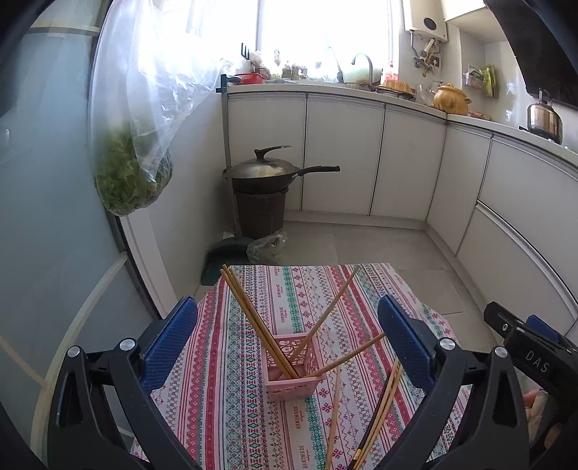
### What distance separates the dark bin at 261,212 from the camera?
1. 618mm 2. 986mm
2. 986mm

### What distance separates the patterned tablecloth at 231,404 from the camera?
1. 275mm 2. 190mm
1. 275mm

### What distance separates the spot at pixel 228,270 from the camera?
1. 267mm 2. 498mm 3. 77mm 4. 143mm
1. 267mm

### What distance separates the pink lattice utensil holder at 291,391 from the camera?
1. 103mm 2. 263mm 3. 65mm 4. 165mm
2. 263mm

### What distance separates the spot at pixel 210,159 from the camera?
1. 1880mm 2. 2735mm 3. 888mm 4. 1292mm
3. 888mm

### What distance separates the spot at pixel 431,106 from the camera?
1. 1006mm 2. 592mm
1. 1006mm

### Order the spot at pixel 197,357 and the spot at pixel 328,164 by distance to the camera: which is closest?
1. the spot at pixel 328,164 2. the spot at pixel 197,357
2. the spot at pixel 197,357

